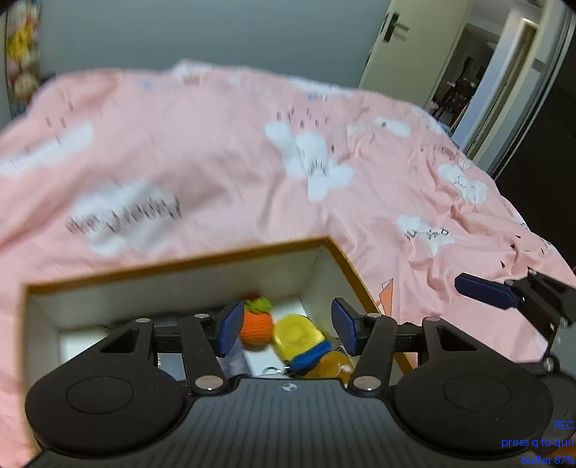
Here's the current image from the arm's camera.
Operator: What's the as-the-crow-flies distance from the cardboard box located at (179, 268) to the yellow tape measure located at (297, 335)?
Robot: Just about 13.0 cm.
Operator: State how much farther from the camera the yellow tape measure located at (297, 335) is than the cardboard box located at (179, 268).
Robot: 5.8 cm behind.
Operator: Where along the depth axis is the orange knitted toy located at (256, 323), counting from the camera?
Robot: Around 24.2 cm.
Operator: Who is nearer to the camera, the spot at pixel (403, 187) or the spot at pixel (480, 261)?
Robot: The spot at pixel (480, 261) is nearer.
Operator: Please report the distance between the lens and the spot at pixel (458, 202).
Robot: The spot at pixel (458, 202) sits about 50.9 cm away.
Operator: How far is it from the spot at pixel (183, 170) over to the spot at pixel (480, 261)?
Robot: About 45.0 cm, straight-line.
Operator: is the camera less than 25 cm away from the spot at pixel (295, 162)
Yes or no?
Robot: no
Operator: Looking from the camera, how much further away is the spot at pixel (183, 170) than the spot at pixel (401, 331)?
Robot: 21.4 cm, approximately.
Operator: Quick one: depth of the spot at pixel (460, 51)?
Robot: Looks like 285.1 cm.
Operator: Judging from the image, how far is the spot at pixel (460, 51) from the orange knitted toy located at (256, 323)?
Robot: ~491.9 cm
